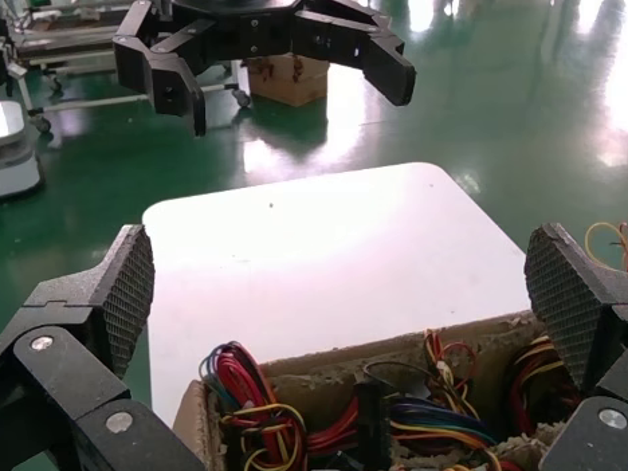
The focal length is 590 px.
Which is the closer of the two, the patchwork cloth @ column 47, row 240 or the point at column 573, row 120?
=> Not in this picture.
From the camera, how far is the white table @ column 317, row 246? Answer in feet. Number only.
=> 3.1
